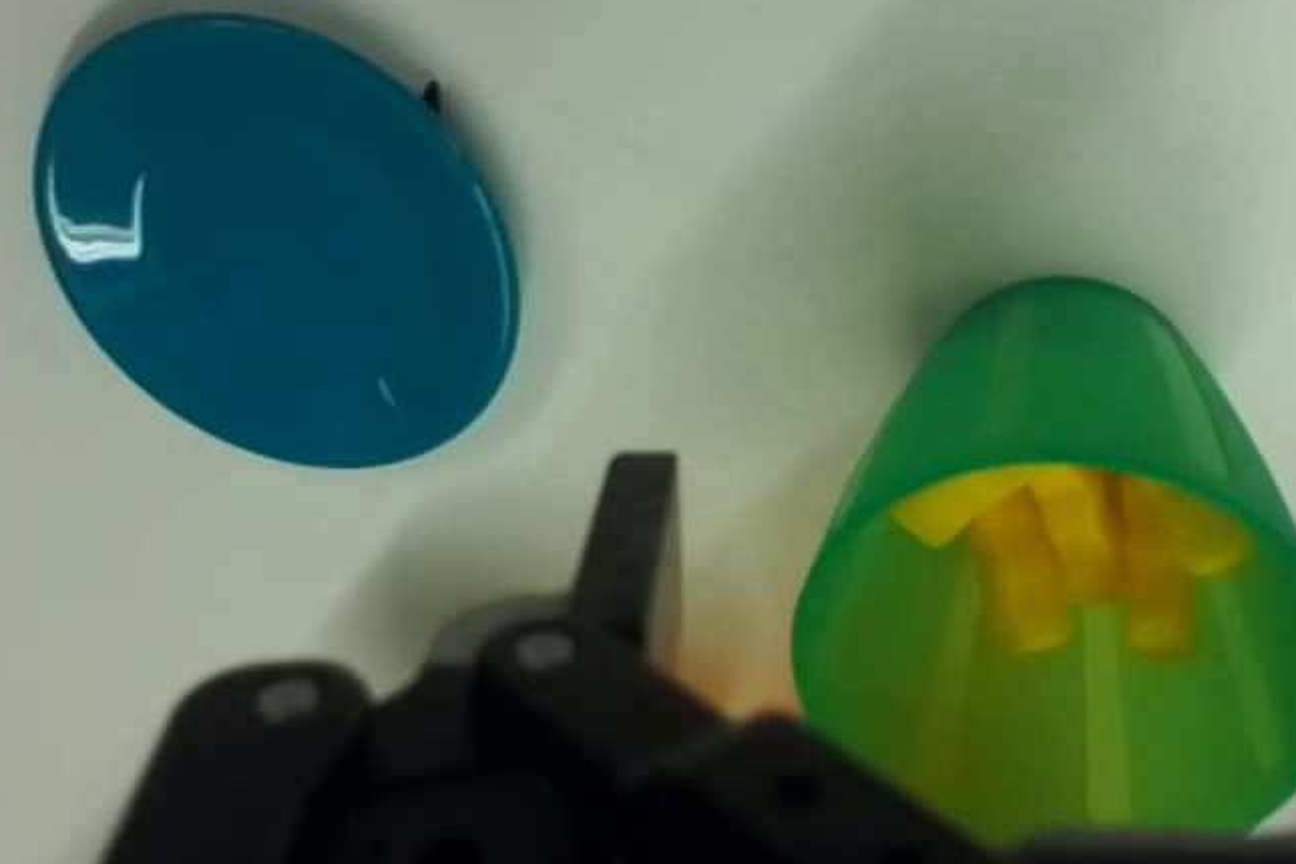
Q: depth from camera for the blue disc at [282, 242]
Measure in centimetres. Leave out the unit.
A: 28.2
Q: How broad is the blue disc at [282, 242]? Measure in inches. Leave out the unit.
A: 3.8
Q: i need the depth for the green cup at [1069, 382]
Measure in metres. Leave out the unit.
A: 0.213
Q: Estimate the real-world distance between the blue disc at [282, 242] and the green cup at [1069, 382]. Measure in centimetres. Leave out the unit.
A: 15.6
